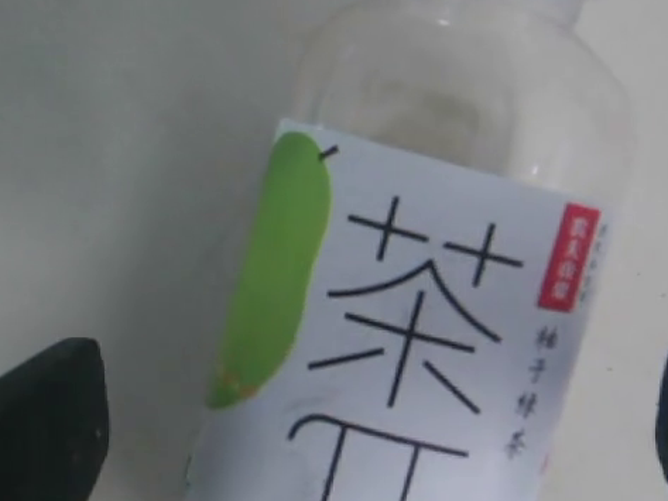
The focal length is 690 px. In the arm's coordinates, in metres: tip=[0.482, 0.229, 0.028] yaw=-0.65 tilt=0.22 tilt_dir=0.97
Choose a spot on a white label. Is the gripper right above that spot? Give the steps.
White label: at (398, 449)
Spot straight below the gripper: (378, 383)
Error right in the picture: about 0.004 m
Error up in the picture: about -0.005 m
Picture right, in the arm's axes = (cos(yaw), sin(yaw)) = (cos(-0.65), sin(-0.65)) = (0.796, -0.605)
Picture up, in the arm's axes = (-sin(yaw), cos(yaw)) = (0.605, 0.796)
Move = error right * picture right + error up * picture up = 0.004 * (0.796, -0.605) + (-0.005) * (0.605, 0.796) = (0.000, -0.006) m
New position = tip + move = (0.482, 0.229) + (0.000, -0.006) = (0.482, 0.223) m
Distance to move = sqrt(0.000^2 + (-0.006)^2) = 0.006 m
Lined up (within 0.02 m)? 0.006 < 0.02, so yes
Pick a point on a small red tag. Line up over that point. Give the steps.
Small red tag: at (578, 254)
Spot straight below the gripper: (378, 383)
Error right in the picture: about 0.031 m
Error up in the picture: about 0.026 m
Picture right, in the arm's axes = (cos(yaw), sin(yaw)) = (cos(-0.65), sin(-0.65)) = (0.796, -0.605)
Picture up, in the arm's axes = (-sin(yaw), cos(yaw)) = (0.605, 0.796)
Move = error right * picture right + error up * picture up = 0.031 * (0.796, -0.605) + 0.026 * (0.605, 0.796) = (0.040, 0.002) m
New position = tip + move = (0.482, 0.229) + (0.040, 0.002) = (0.522, 0.231) m
Distance to move = sqrt(0.040^2 + 0.002^2) = 0.040 m
Lined up before the move (within 0.02 m)? 0.040 >= 0.02, so no
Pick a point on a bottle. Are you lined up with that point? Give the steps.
Bottle: at (461, 126)
Spot straight below the gripper: (378, 383)
Error right in the picture: about 0.013 m
Error up in the picture: about 0.045 m
Picture right, in the arm's axes = (cos(yaw), sin(yaw)) = (cos(-0.65), sin(-0.65)) = (0.796, -0.605)
Picture up, in the arm's axes = (-sin(yaw), cos(yaw)) = (0.605, 0.796)
Move = error right * picture right + error up * picture up = 0.013 * (0.796, -0.605) + 0.045 * (0.605, 0.796) = (0.038, 0.028) m
New position = tip + move = (0.482, 0.229) + (0.038, 0.028) = (0.520, 0.257) m
Distance to move = sqrt(0.038^2 + 0.028^2) = 0.047 m
Lined up (within 0.02 m)? 0.047 >= 0.02, so no
